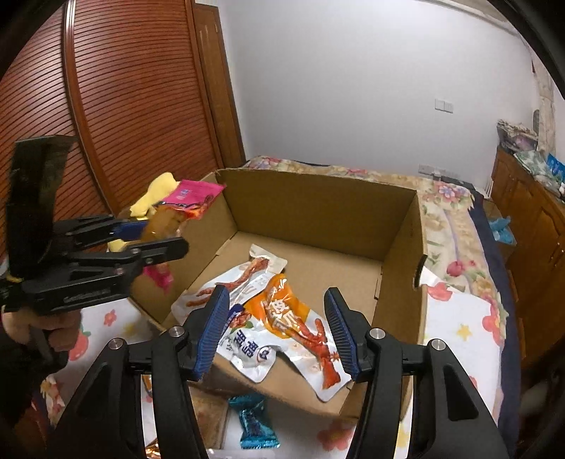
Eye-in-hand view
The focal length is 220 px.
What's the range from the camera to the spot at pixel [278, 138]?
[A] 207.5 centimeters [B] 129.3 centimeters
A
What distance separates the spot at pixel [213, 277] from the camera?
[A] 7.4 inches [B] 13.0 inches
B
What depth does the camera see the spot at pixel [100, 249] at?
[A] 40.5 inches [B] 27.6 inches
B
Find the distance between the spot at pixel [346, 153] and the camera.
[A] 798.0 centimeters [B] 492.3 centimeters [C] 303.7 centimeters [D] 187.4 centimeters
D
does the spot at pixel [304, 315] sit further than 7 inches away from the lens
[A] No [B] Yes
B
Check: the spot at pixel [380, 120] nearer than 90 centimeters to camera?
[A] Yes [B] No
B
